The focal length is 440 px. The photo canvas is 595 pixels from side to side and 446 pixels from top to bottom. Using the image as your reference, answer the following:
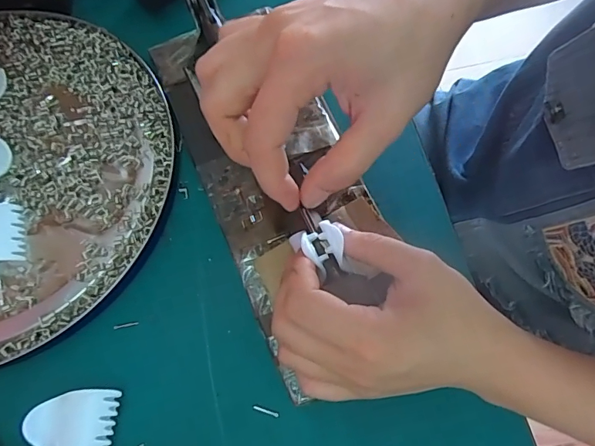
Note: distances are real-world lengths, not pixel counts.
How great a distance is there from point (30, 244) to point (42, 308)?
0.044 m

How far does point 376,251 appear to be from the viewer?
23.0 cm

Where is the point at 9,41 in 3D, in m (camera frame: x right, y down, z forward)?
(-0.222, -0.141, 0.355)

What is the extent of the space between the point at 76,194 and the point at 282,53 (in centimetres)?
20.0

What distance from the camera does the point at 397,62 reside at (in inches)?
7.13

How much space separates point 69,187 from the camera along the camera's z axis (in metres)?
0.308

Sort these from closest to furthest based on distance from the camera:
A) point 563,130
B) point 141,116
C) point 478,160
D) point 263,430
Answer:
point 263,430 → point 563,130 → point 141,116 → point 478,160

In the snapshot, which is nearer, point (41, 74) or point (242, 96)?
point (242, 96)

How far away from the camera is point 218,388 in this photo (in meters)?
0.265

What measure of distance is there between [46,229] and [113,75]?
12.3 cm

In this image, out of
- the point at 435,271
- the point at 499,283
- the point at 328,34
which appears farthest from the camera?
the point at 499,283

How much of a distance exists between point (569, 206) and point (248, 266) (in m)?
0.229

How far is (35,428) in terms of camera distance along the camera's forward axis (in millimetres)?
250

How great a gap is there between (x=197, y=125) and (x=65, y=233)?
11.5cm

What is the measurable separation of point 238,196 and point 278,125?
0.384 ft

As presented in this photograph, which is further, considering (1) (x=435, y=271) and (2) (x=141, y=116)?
(2) (x=141, y=116)

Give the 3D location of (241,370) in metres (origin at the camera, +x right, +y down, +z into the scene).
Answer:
(-0.034, 0.091, 0.270)

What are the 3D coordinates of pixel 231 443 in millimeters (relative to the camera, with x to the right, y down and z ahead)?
(-38, 129, 255)

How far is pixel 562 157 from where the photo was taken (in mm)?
289

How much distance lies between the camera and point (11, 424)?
261 mm

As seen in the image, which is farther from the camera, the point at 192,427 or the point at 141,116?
the point at 141,116

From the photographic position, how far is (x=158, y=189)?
30.6 cm

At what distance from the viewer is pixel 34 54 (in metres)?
0.347
